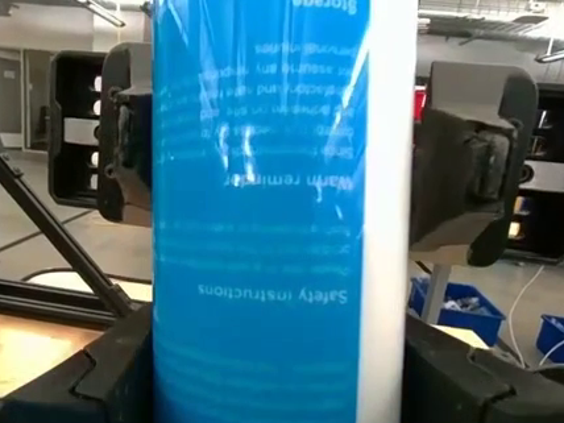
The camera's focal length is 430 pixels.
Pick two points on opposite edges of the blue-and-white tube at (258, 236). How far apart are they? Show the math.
Physical span ≈ 4.4 cm
Endpoints: (154, 236), (406, 238)
Span in the image = √((406 − 154)² + (238 − 236)²) = 252 px
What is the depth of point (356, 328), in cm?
6.7
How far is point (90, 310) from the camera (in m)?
0.606
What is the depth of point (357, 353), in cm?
6.7
